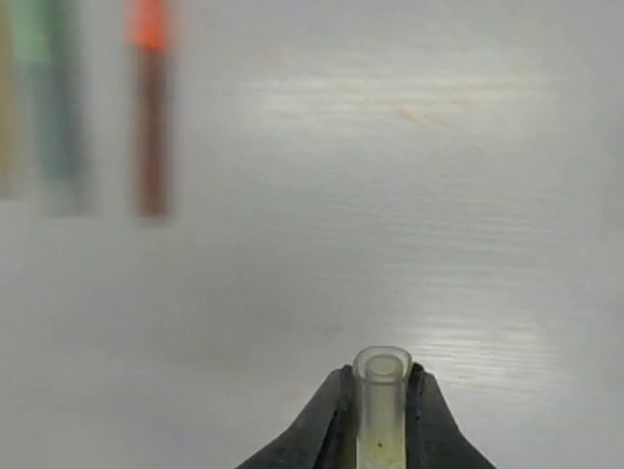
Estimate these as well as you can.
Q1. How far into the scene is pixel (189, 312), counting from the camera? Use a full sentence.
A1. From the lens, pixel (189, 312) is about 13.2 in away.

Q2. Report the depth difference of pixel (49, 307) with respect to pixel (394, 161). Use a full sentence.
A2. Along the optical axis, pixel (49, 307) is offset behind pixel (394, 161) by 4.3 in.

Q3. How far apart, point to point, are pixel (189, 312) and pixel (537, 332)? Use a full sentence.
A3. Pixel (189, 312) and pixel (537, 332) sit about 6.4 in from each other.

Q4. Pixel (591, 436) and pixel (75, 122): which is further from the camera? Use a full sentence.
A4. Of pixel (591, 436) and pixel (75, 122), the more distant from the viewpoint is pixel (75, 122).

